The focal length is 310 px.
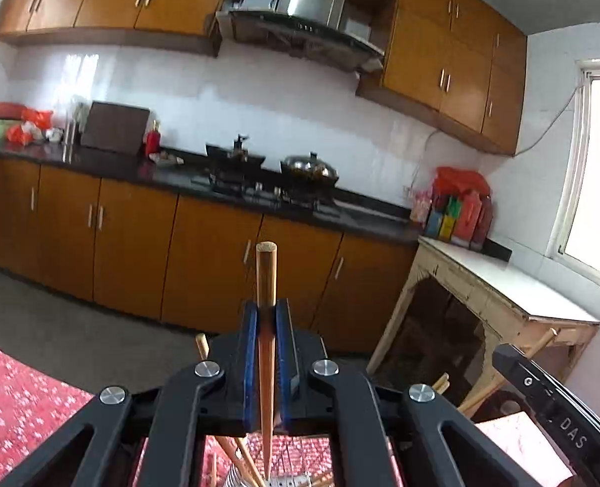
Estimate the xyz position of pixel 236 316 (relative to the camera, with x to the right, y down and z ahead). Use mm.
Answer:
(-303, 359, 1448)

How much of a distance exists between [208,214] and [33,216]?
36.80 inches

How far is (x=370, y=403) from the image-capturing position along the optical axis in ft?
0.217

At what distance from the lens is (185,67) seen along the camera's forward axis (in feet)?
4.981

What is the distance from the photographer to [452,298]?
5.277 feet

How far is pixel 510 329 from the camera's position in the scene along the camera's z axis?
2.528ft

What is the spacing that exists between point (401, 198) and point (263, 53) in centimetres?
128.8

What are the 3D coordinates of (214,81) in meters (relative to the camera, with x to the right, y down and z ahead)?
(-0.486, -0.956, 1.576)

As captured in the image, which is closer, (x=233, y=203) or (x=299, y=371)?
(x=299, y=371)

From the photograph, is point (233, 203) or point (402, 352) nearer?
point (233, 203)

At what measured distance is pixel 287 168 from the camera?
1.511 m

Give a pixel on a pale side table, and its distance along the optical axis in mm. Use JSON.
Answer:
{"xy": [513, 295], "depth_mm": 858}

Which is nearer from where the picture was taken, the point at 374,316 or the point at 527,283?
the point at 527,283

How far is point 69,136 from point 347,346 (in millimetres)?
2073

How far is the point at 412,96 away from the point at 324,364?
1.688m

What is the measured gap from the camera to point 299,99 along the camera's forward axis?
1.697m

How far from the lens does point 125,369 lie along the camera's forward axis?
1.063m

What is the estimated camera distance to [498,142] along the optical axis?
161.1 cm
